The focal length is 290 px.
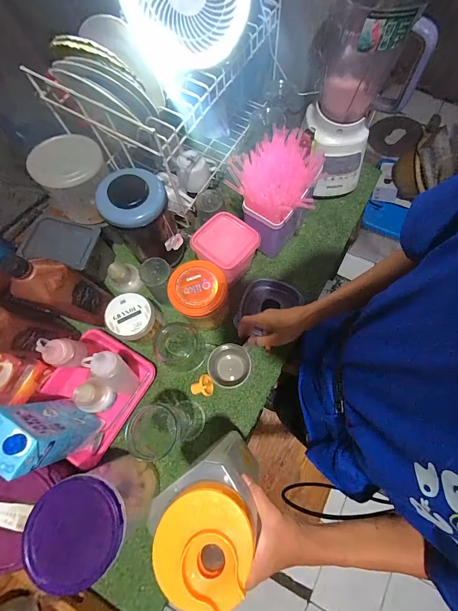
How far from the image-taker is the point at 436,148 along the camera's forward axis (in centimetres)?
117.9

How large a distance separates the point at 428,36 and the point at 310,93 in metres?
0.315

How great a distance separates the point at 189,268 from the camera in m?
0.540

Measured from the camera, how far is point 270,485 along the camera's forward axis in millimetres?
1196

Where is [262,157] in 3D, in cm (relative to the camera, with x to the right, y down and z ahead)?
(6.2, -26.2, 49.2)

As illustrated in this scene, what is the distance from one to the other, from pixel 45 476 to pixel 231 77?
2.544ft

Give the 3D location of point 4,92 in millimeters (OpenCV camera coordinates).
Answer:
(-1047, -1009, 1430)

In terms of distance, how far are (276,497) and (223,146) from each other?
1288mm

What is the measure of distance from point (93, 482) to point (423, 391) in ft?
1.481

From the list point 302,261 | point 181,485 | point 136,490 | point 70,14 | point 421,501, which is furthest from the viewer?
point 70,14

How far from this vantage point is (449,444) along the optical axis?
19.9 centimetres

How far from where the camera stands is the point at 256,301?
0.656 metres

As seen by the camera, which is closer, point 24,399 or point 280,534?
point 280,534

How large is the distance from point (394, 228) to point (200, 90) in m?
1.180

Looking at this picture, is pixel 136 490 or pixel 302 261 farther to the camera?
pixel 302 261

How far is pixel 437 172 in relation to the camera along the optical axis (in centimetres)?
121.3

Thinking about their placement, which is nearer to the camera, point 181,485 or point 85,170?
point 181,485

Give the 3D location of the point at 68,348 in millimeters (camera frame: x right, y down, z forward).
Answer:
(-272, 72, 527)

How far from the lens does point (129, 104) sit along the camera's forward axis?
0.448 m

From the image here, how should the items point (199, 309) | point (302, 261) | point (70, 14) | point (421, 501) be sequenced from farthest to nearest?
point (70, 14) > point (302, 261) > point (199, 309) > point (421, 501)

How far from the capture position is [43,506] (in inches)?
17.45

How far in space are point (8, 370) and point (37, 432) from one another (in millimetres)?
166

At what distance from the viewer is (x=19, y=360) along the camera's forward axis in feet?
1.842
